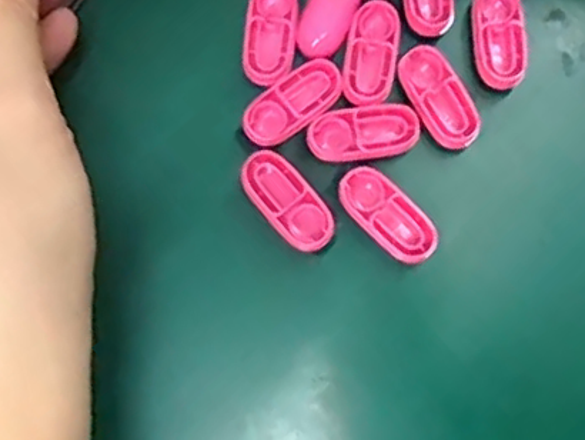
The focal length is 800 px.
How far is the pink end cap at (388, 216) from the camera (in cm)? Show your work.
Endpoints: (345, 174), (430, 256)
True span: about 3.5 cm
Apparent span = sqrt((430 - 345)^2 + (256 - 174)^2) = 118 px
Depth = focal length * true span / apparent span = 800 * 3.5 / 118 = 23.7 cm
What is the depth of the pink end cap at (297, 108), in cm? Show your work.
Endpoints: (246, 137), (338, 70)
True span: about 3.5 cm
Apparent span = sqrt((338 - 246)^2 + (137 - 70)^2) = 114 px
Depth = focal length * true span / apparent span = 800 * 3.5 / 114 = 24.6 cm
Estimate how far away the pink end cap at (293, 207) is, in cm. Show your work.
Endpoints: (248, 156), (327, 246)
True span: about 3.6 cm
Apparent span = sqrt((327 - 248)^2 + (246 - 156)^2) = 120 px
Depth = focal length * true span / apparent span = 800 * 3.6 / 120 = 24.0 cm
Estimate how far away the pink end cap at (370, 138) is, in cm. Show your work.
Endpoints: (305, 140), (420, 126)
True span: about 3.5 cm
Apparent span = sqrt((420 - 305)^2 + (140 - 126)^2) = 116 px
Depth = focal length * true span / apparent span = 800 * 3.5 / 116 = 24.1 cm
